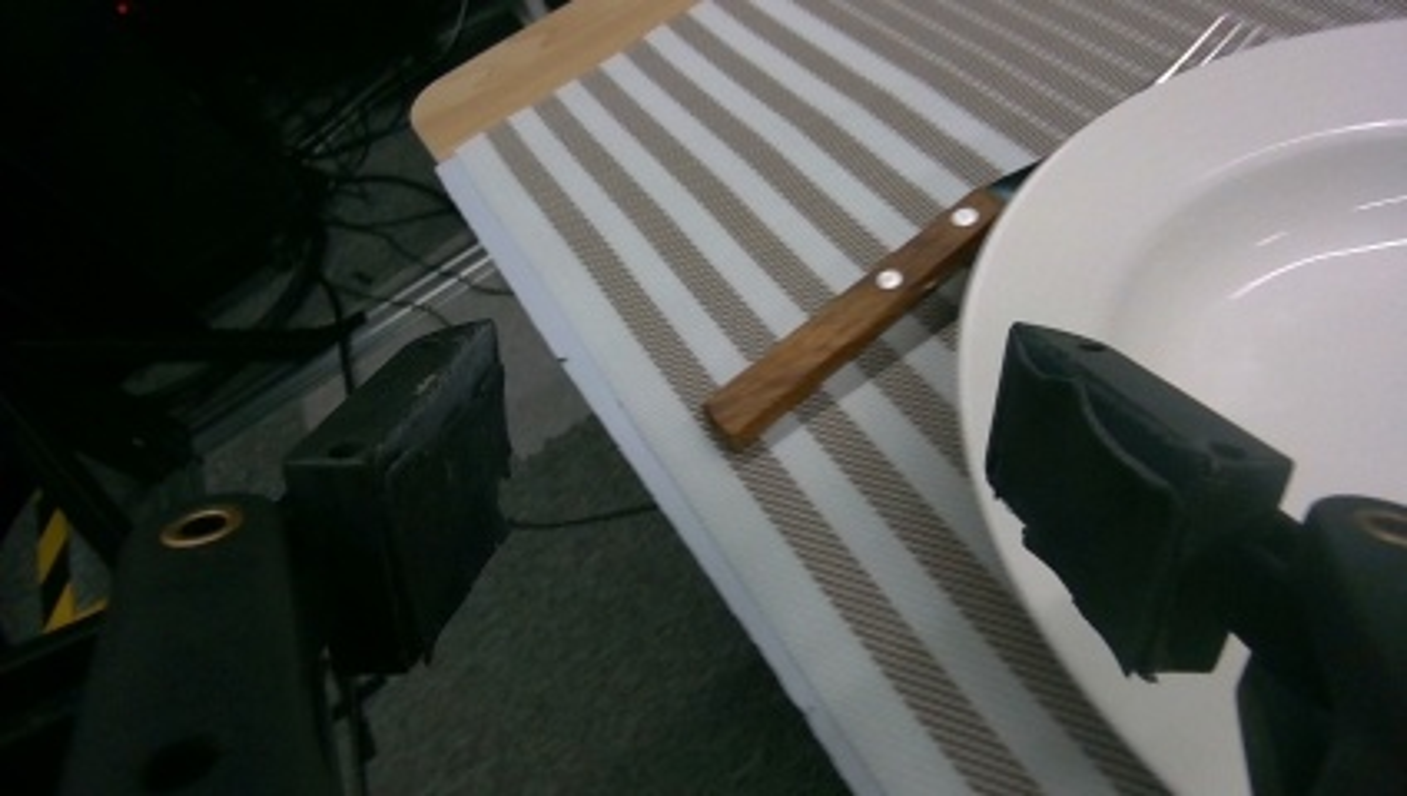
The vertical direction in the picture that takes the plate at <1199, 240> to the wooden handle is down.
Centring the plate at <1199, 240> horizontally in the photo means moving it to the left.
Since the plate at <1199, 240> won't move, the wooden handle must go to the right in the image to meet it.
The horizontal direction the plate at <1199, 240> must move in the image to reach the striped placemat at <685, 197> is left.
